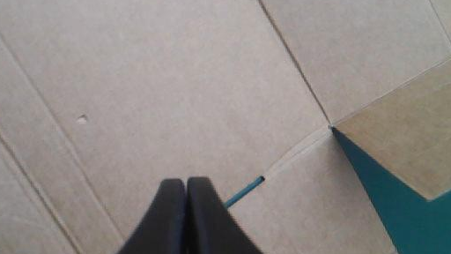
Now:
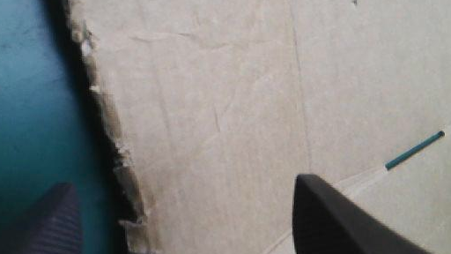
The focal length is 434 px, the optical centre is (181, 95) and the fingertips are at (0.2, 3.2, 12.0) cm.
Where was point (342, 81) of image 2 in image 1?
[95, 182]
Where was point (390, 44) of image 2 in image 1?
[144, 131]
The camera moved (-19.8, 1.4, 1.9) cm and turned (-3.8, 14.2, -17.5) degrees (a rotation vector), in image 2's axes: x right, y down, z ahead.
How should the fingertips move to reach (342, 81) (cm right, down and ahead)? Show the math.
Same point in image 1: (95, 182)
Lens distortion: small
Corrected for the turn = (95, 182) rotated by (3.8, -14.2, 17.5) degrees = (-43, 110)
Shift in x = -43 − 342 = -385 px
Pixels from centre = -43 − 181 = -224 px
Depth = (focal length × move right − pixels from centre × move ahead) / shift = (434 × (-19.8) − (-224) × 1.9) / (-385) = (-8593.2 − (-425.6)) / (-385) = -8167.6 / (-385) = 21.2 cm
Right of the camera = (x − centre x) × depth / focal length = (342 − 181) × 21.2 / 434 = 7.9 cm
Down from the camera = (y − centre y) × depth / focal length = (81 − 95) × 21.2 / 434 = -0.7 cm
From the fingertips = (right, down, depth) − fingertips = (7.9, -0.7, 21.2) − (0.2, 3.2, 12.0) = (7.7, -3.9, 9.2) cm
Between the fingers? no
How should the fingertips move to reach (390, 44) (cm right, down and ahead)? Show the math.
Same point in image 1: (144, 131)
Lens distortion: small
Corrected for the turn = (144, 131) rotated by (3.8, -14.2, 17.5) degrees = (28, 73)
Shift in x = 28 − 390 = -362 px
Pixels from centre = 28 − 181 = -153 px
Depth = (focal length × move right − pixels from centre × move ahead) / shift = (434 × (-19.8) − (-153) × 1.9) / (-362) = (-8593.2 − (-290.7)) / (-362) = -8302.5 / (-362) = 22.9 cm
Right of the camera = (x − centre x) × depth / focal length = (390 − 181) × 22.9 / 434 = 11.0 cm
Down from the camera = (y − centre y) × depth / focal length = (44 − 95) × 22.9 / 434 = -2.7 cm
From the fingertips = (right, down, depth) − fingertips = (11.0, -2.7, 22.9) − (0.2, 3.2, 12.0) = (10.8, -5.9, 10.9) cm
Between the fingers? no
